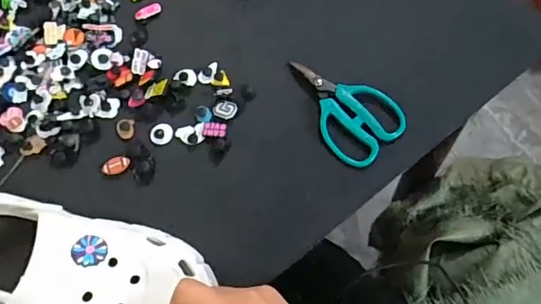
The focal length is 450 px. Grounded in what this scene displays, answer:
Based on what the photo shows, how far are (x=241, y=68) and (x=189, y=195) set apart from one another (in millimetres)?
159

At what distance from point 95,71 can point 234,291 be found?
33.6cm

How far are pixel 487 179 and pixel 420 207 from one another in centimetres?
14.6

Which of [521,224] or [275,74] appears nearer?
[275,74]

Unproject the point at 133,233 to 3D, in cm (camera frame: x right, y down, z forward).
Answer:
(-11.7, 7.1, 40.4)

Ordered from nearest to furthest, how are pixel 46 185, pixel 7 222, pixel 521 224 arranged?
pixel 7 222, pixel 46 185, pixel 521 224

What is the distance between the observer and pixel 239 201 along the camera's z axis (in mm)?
460

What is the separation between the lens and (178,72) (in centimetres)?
53.2

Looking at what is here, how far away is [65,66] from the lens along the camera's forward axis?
55.1 centimetres

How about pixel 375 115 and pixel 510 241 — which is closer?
pixel 375 115

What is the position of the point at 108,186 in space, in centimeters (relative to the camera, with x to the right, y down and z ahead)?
(-17.1, 3.7, 49.5)

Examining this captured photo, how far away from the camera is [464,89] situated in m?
0.46

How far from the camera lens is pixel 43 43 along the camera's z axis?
0.57 metres

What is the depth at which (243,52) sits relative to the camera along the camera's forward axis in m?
0.53

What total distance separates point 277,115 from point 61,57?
275 mm

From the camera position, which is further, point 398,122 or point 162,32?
point 162,32

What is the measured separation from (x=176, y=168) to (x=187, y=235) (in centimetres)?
7.6

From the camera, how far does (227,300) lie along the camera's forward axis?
1.110 feet

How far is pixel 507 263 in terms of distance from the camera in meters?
0.77

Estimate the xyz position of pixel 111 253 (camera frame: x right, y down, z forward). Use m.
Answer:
(-0.131, 0.084, 0.389)

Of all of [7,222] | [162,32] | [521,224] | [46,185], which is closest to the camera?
[7,222]

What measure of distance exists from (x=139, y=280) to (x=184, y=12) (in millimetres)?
340

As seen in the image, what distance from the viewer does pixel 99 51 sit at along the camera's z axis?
1.828 ft
